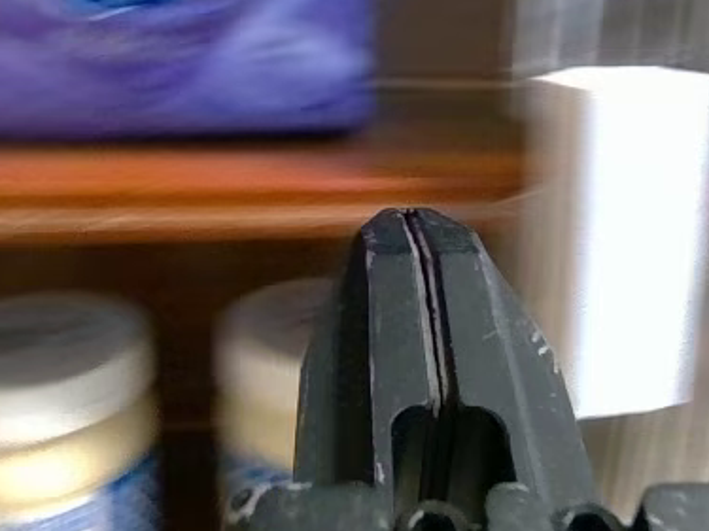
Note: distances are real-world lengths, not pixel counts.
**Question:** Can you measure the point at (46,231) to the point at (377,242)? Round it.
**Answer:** In the real scene, the point at (46,231) and the point at (377,242) are separated by 0.12 metres, point to point.

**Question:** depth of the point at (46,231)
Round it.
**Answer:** Looking through the camera, the point at (46,231) is about 0.18 metres away.

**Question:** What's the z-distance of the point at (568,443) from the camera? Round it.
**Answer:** The estimated depth of the point at (568,443) from the camera is 0.07 metres.

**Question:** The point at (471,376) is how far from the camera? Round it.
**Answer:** From where the picture was taken, the point at (471,376) is about 0.07 metres away.

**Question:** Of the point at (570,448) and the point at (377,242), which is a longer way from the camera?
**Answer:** In terms of distance to the camera, between the point at (570,448) and the point at (377,242) the larger belongs to the point at (377,242).

